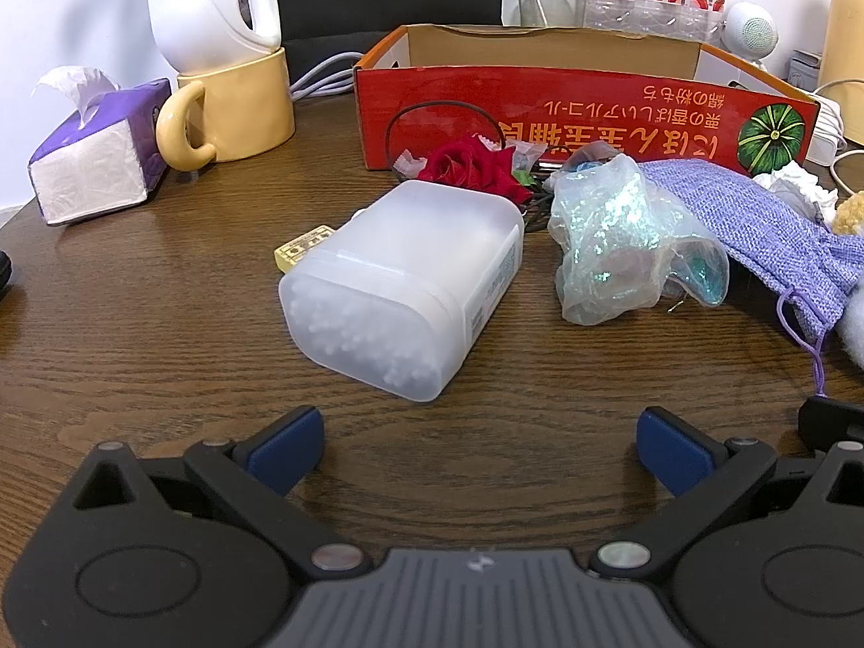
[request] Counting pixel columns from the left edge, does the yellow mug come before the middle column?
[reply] yes
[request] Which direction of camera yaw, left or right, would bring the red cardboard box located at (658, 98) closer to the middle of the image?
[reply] right
